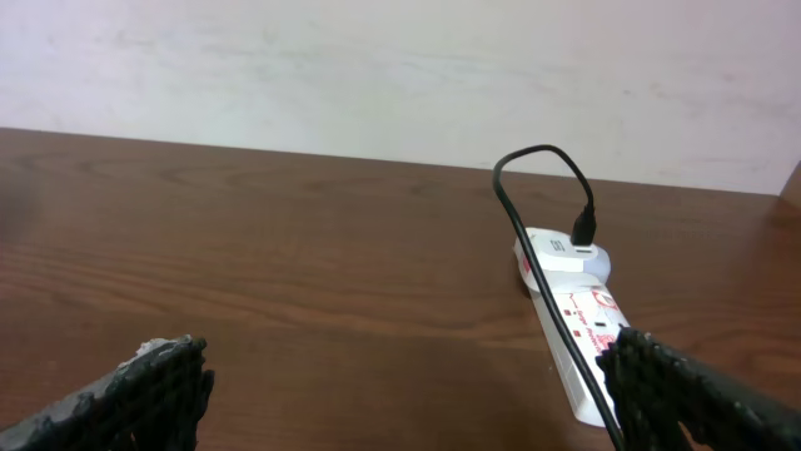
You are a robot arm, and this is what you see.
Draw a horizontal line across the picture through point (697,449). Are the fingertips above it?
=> yes
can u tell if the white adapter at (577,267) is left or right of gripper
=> right
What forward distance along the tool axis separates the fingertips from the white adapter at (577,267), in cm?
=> about 24.0 cm
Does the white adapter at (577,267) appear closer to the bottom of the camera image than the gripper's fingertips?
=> no
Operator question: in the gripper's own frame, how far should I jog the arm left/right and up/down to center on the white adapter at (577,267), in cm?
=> 15.9 cm right, then 11.3 cm down
